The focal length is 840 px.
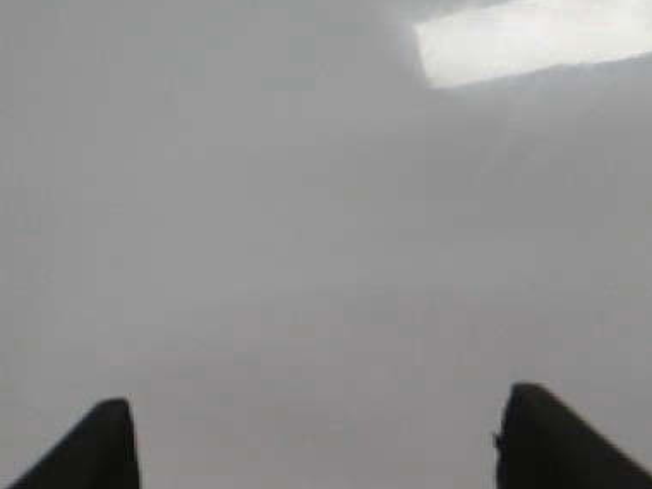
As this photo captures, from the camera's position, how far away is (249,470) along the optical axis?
0.259 meters

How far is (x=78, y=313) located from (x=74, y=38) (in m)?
0.100

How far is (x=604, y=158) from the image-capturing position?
0.785ft

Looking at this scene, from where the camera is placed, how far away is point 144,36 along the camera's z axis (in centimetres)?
29.4

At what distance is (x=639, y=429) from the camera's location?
22.8 centimetres

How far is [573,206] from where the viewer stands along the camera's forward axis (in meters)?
0.240

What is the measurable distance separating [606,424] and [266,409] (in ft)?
0.324

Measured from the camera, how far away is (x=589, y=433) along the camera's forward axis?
10.0 centimetres

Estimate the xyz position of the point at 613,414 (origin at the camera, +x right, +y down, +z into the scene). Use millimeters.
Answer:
(78, 46, 230)

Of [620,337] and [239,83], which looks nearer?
[620,337]

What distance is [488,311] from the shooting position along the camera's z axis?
9.59 inches

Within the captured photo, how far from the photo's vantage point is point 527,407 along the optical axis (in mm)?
106

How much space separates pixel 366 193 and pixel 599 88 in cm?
7.4

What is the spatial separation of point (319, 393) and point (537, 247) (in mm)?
78

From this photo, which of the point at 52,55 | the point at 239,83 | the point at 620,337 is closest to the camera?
the point at 620,337

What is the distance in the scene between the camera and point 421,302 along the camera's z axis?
250 millimetres

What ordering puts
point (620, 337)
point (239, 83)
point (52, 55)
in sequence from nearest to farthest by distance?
point (620, 337) → point (239, 83) → point (52, 55)

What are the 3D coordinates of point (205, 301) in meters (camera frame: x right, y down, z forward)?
(-0.039, 0.018, 0.271)

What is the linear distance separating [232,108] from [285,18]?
0.114 feet

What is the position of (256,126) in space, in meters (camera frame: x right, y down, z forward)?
(-0.023, -0.039, 0.275)

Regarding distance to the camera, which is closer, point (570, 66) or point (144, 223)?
point (570, 66)

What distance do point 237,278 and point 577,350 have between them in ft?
0.346

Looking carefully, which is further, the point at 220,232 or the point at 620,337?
the point at 220,232
